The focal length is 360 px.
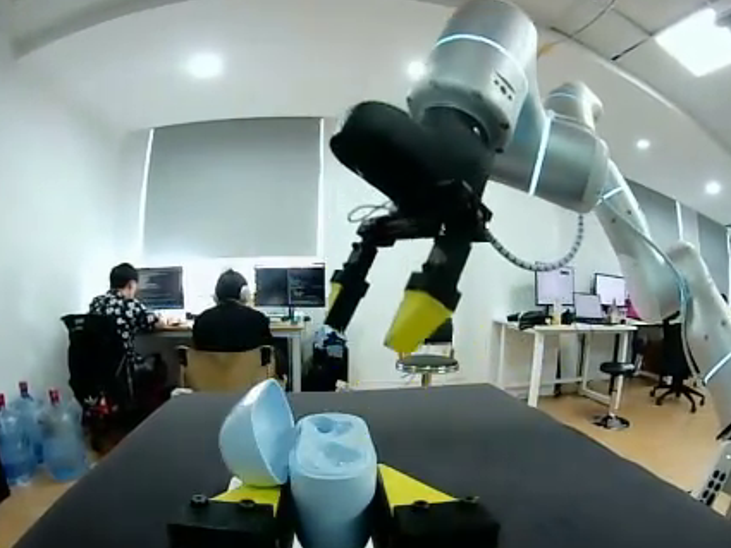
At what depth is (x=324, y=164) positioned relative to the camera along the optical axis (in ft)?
9.814

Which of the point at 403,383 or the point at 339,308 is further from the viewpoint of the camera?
the point at 403,383

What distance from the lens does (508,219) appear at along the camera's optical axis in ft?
9.797

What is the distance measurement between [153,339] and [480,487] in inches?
92.88

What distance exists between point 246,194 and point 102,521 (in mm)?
2891

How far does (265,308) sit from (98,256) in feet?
4.913

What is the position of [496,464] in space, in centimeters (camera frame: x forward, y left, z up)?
(37.0, -16.3, -22.0)

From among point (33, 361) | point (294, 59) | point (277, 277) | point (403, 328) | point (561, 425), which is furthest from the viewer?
point (277, 277)

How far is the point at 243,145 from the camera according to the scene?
2889 millimetres

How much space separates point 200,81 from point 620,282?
14.082 ft

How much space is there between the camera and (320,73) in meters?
2.335

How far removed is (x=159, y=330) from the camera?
80.73 inches

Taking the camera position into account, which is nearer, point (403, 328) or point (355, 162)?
point (403, 328)

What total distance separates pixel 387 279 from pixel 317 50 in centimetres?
185.5

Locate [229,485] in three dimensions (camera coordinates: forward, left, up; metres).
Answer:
(0.311, 0.140, -0.218)

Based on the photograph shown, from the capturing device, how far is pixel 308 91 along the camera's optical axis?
8.504 ft

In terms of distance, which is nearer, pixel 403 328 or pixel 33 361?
pixel 403 328

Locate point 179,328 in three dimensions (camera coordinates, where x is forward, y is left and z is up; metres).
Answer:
(2.084, 1.185, -0.324)

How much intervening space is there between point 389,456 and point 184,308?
2563mm

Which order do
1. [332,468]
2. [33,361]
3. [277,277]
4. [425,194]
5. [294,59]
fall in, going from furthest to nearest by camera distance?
[277,277] > [294,59] > [33,361] > [425,194] > [332,468]

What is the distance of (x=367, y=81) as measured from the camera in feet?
8.125

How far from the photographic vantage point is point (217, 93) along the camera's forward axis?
2.417m

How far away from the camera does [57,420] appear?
1.177 meters
